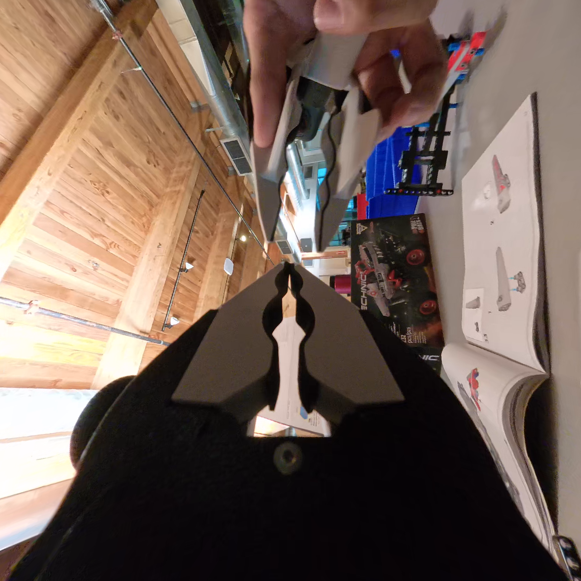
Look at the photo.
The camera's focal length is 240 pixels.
Q1. How far off is the surface at (476, 369) from whoever took this picture?
Options: 1.1 feet | 0.7 feet
A1. 0.7 feet

Q2. i need the depth for the surface at (91, 44)
Options: 4.4 feet | 8.1 feet
A2. 8.1 feet

Q3. How far is it from the surface at (468, 190) over to the surface at (121, 65)?
Options: 3.2 feet | 4.9 feet | 11.5 feet | 7.5 feet
A3. 11.5 feet

Q4. Please compare the surface at (8, 29) and the surface at (84, 28) and say which is nearer to the camera.
Options: the surface at (8, 29) | the surface at (84, 28)
A4. the surface at (8, 29)

Q5. Camera-wise, the surface at (468, 190) or the surface at (136, 264), which is closer?
Options: the surface at (136, 264) | the surface at (468, 190)
A5. the surface at (468, 190)

Q6. depth from camera for the surface at (121, 65)
Options: 16.5 feet | 24.0 feet | 7.8 feet | 11.4 feet
A6. 7.8 feet

